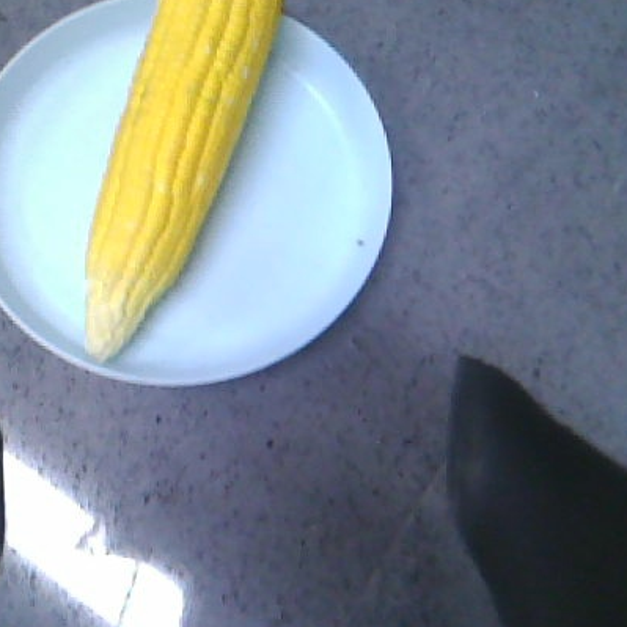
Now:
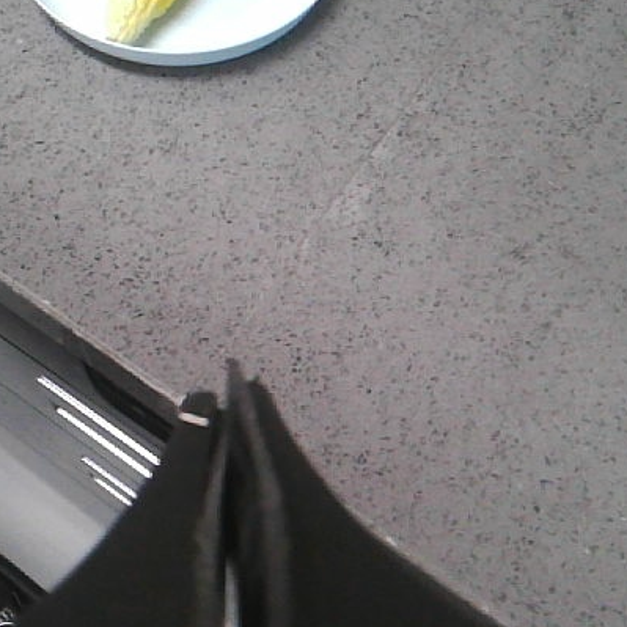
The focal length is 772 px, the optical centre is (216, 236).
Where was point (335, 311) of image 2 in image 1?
out of view
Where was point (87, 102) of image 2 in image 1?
[66, 422]
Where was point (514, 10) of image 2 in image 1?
[607, 269]
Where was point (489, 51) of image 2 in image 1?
[571, 338]
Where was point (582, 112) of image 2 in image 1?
out of view
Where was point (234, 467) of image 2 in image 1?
on the gripper
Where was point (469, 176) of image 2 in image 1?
hidden
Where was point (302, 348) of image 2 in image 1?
out of view
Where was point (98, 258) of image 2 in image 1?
out of view
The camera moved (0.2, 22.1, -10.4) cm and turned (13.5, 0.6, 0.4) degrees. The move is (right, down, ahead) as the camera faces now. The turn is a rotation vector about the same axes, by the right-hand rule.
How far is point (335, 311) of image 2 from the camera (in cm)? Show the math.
Match in image 1: out of view, so can't triangulate
Estimated depth ~ 34.4 cm
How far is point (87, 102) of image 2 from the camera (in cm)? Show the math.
Match in image 1: (66, 422)
Lens distortion: small
With the camera's turn undone = (66, 422) rotated by (-13.5, -0.6, -0.4) degrees = (45, 632)
Disparity in y = 632 - 102 = 530 px
Pixels from centre = 632 - 236 = 396 px
Depth = (focal length * move down - pixels from centre * move ahead) / disparity = (772 * 22.1 - 396 * (-10.4)) / 530 = (17061.2 - (-4118.4)) / 530 = 21179.6 / 530 = 40.0 cm
